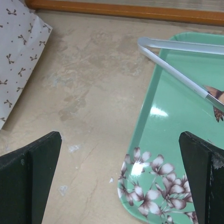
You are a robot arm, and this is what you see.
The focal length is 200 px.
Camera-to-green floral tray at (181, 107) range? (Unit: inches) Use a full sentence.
The green floral tray at (181, 107) has a depth from the camera of 12.6 inches.
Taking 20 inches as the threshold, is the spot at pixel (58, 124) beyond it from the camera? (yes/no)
no
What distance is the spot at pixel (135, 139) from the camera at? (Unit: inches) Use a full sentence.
The camera sees the spot at pixel (135, 139) at a depth of 12.6 inches.
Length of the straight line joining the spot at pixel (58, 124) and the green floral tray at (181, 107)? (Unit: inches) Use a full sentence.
The real-world distance between the spot at pixel (58, 124) and the green floral tray at (181, 107) is approximately 8.8 inches.
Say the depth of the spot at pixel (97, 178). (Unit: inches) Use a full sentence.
From where the picture was taken, the spot at pixel (97, 178) is about 12.9 inches away.
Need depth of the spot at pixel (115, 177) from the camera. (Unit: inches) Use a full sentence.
Along the camera's viewing axis, the spot at pixel (115, 177) is 12.5 inches out.
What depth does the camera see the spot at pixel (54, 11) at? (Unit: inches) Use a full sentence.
The range from the camera to the spot at pixel (54, 11) is 19.1 inches.
